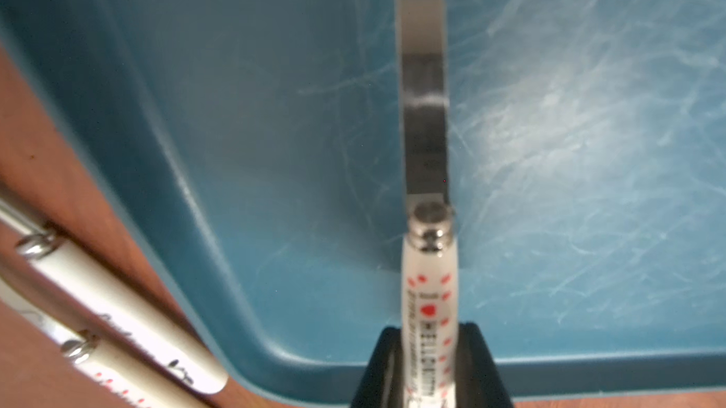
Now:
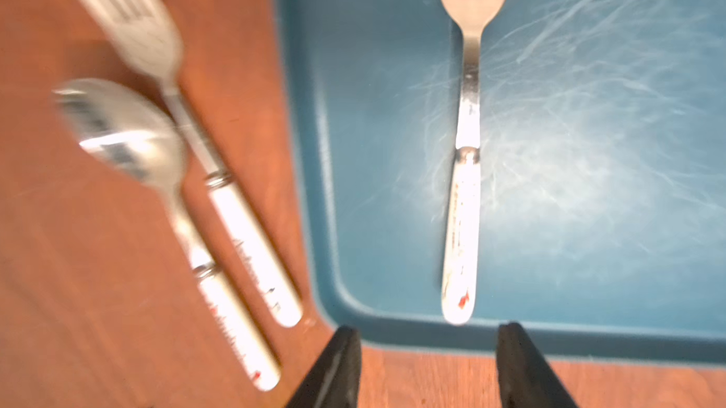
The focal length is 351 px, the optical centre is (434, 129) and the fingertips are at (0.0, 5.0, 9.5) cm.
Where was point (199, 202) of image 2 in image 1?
[24, 272]
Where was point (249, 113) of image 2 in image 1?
[49, 147]
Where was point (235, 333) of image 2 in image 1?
[148, 404]
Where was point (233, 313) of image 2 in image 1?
[134, 387]
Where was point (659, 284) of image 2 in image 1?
[692, 309]
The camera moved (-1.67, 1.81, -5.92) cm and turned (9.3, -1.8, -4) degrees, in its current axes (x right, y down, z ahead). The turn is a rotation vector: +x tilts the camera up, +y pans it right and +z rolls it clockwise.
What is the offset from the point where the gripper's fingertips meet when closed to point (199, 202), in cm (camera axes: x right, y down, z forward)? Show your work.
Match in image 1: (24, 272)
Lens distortion: small
Corrected for the turn = (24, 272) rotated by (-9.3, 1.8, 4) degrees = (9, 306)
Disparity in x = 9 − 199 = -190 px
Pixels from centre = 9 − 434 = -425 px
Depth = (focal length × move right − pixels from centre × move ahead) / disparity = (351 × (-1.67) − (-425) × (-5.92)) / (-190) = (-586.17 − 2516) / (-190) = -3102.17 / (-190) = 16.3 cm
Right of the camera ≈ -10.9 cm
Down from the camera ≈ 3.2 cm
From the fingertips = (right, down, depth) − fingertips = (-10.9, 3.2, 16.3) − (0.0, 5.0, 9.5) = (-10.9, -1.8, 6.8) cm
Between the fingers? no
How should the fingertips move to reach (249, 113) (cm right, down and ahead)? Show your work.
Match in image 1: (49, 147)
Lens distortion: small
Corrected for the turn = (49, 147) rotated by (-9.3, 1.8, 4) degrees = (65, 177)
Disparity in x = 65 − 249 = -184 px
Pixels from centre = 65 − 434 = -369 px
Depth = (focal length × move right − pixels from centre × move ahead) / disparity = (351 × (-1.67) − (-369) × (-5.92)) / (-184) = (-586.17 − 2184.48) / (-184) = -2770.65 / (-184) = 15.1 cm
Right of the camera = (x − centre x) × depth / focal length = (249 − 434) × 15.1 / 351 = -8.0 cm
Down from the camera = (y − centre y) × depth / focal length = (113 − 129) × 15.1 / 351 = -0.7 cm
From the fingertips = (right, down, depth) − fingertips = (-8.0, -0.7, 15.1) − (0.0, 5.0, 9.5) = (-8.0, -5.7, 5.6) cm
Between the fingers? no
